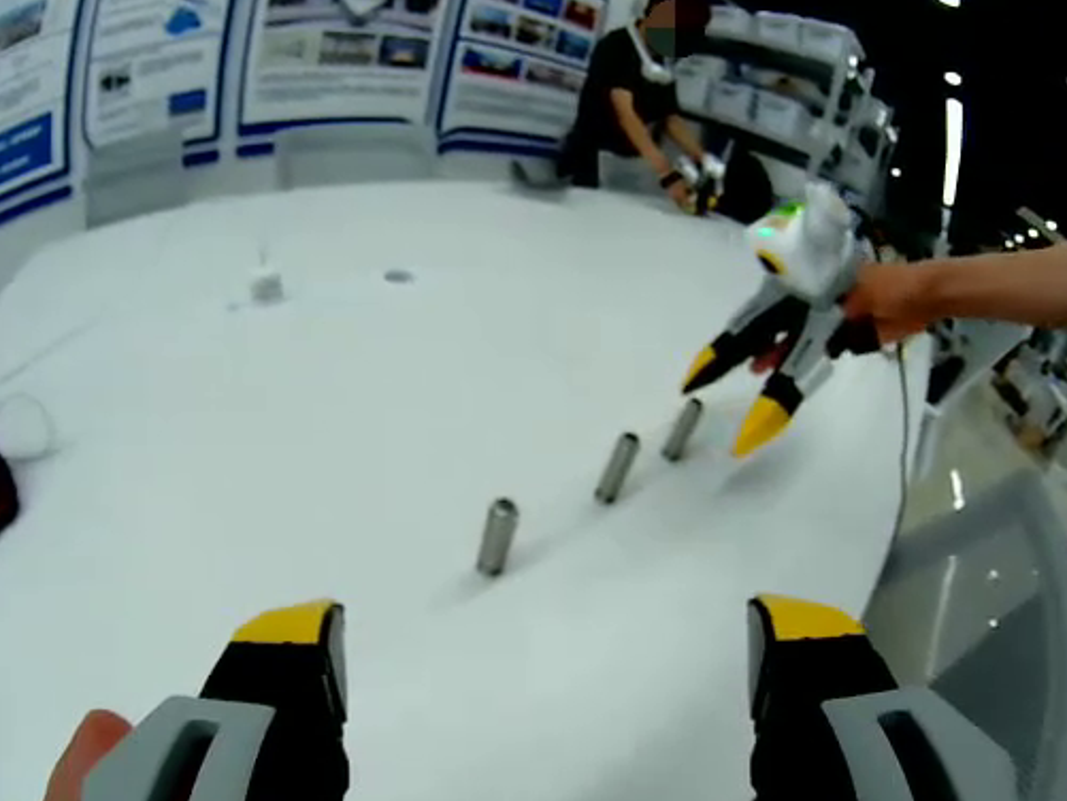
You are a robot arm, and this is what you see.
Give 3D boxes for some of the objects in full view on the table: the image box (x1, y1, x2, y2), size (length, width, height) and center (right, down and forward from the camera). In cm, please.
1. silver metal cylinder: [477, 498, 520, 577], [1.5, 1.2, 5.6], [-2.0, 7.5, 23.1] cm
2. silver metal cylinder: [594, 432, 639, 505], [1.4, 1.0, 5.4], [5.4, 4.8, 29.3] cm

